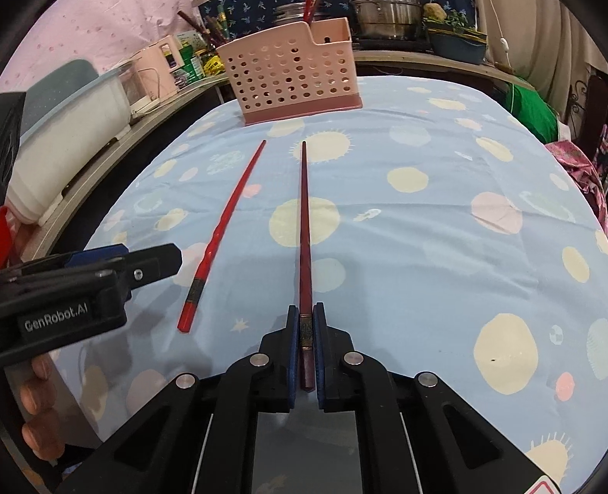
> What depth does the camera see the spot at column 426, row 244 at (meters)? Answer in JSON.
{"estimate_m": 0.139}
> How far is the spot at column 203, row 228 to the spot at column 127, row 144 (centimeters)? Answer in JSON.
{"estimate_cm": 36.0}
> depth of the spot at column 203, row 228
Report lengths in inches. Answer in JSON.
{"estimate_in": 7.9}
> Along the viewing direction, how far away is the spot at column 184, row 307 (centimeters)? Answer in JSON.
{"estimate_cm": 14.7}
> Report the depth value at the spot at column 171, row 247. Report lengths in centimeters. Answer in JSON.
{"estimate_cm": 12.3}
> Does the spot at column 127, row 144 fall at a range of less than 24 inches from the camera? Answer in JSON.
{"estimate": true}
